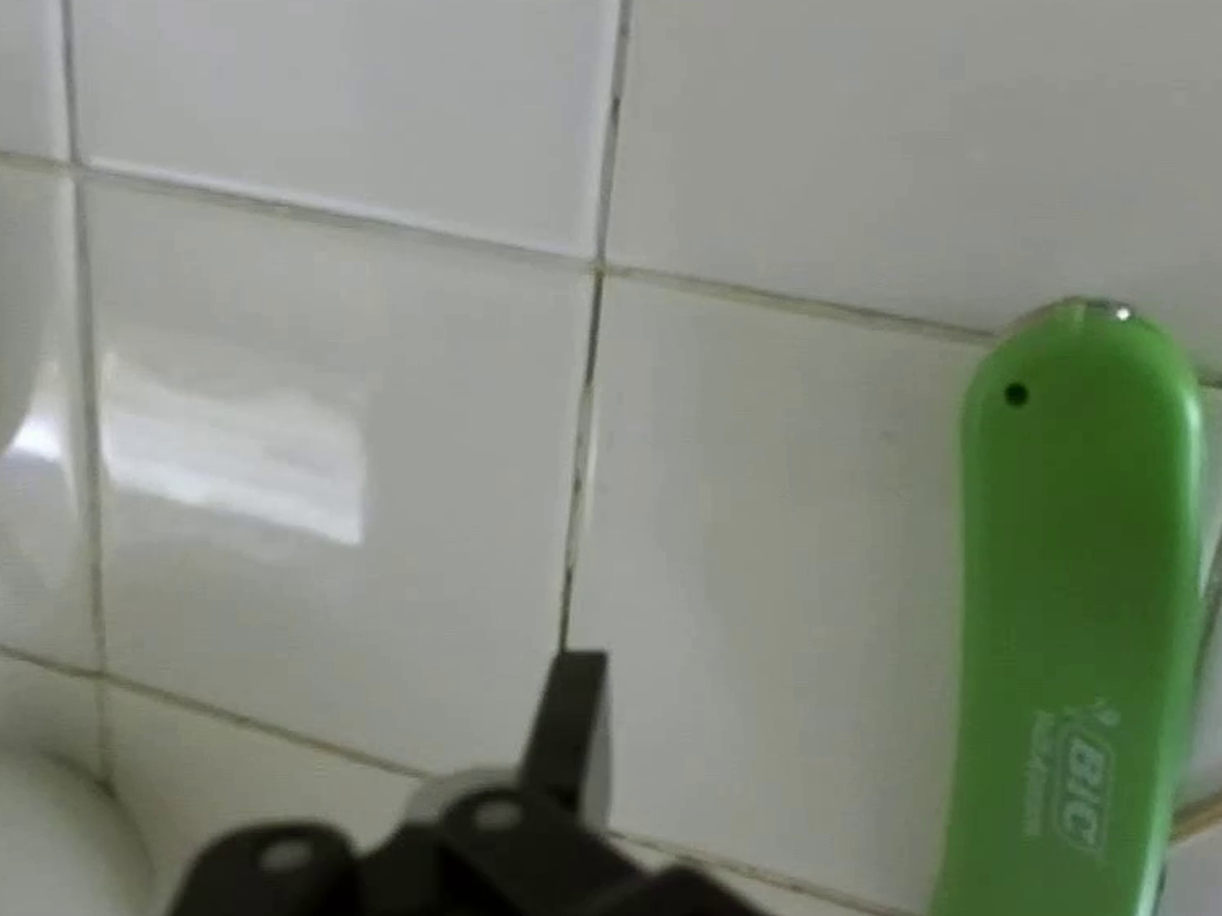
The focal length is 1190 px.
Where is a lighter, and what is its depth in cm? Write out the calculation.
Pixel: (1079, 627)
Endpoints: (957, 626), (1201, 640)
Size in the image = √((1201 − 957)² + (640 − 626)²) = 244 px
True size ≈ 3.7 cm
Depth = focal length × true size ÷ size in the image = 1190 × 3.7 ÷ 244 = 18.0 cm
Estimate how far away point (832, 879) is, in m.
0.24
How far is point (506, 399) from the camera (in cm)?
22.5
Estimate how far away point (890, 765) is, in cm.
22.7
